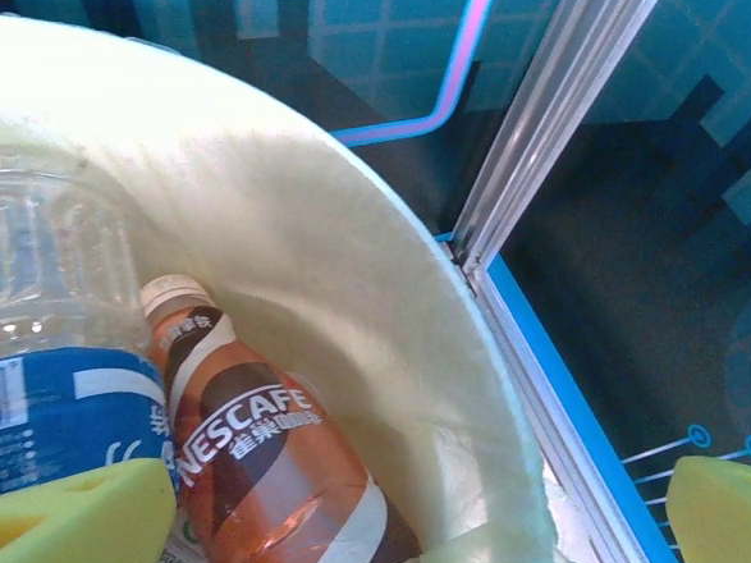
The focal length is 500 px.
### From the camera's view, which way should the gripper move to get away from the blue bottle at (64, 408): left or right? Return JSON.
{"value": "right"}

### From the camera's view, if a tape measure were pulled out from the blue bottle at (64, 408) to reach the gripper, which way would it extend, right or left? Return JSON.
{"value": "right"}

